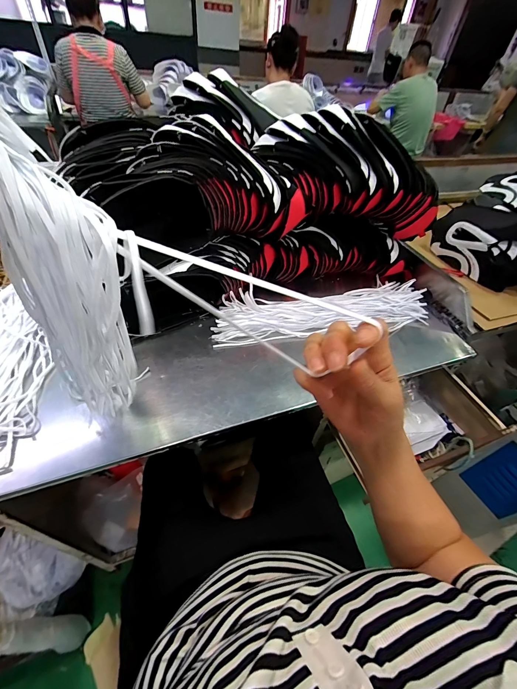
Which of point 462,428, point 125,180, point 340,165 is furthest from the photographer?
point 462,428

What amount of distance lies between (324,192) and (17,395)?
2.372 feet

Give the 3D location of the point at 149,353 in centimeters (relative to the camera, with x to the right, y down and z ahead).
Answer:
(-22.6, 1.8, 60.7)

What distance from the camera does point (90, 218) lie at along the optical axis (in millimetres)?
241

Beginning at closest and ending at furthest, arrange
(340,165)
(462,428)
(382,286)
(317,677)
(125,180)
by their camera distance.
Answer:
(317,677) < (125,180) < (340,165) < (462,428) < (382,286)

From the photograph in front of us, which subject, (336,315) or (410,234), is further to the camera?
(410,234)

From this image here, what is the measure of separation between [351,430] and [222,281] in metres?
0.464

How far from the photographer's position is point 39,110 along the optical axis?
1793mm

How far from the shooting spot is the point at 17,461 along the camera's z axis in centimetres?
45.7

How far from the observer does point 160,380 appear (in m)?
0.561

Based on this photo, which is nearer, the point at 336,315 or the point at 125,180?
the point at 125,180

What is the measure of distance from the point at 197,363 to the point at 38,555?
0.778 meters

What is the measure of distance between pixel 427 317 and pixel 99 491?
3.286 ft

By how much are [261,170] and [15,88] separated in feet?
7.648

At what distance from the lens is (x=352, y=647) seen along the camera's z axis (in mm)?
211

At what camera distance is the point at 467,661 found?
0.632 feet

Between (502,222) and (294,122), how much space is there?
669 mm

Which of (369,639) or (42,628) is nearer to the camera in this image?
(369,639)

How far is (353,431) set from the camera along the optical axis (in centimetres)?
27.7

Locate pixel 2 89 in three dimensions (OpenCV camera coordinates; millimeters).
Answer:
(-1548, -1545, 1781)

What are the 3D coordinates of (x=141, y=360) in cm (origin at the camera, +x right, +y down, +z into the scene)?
(-23.4, 3.1, 58.9)

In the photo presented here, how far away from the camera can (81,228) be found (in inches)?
9.66

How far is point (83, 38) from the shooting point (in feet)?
5.305
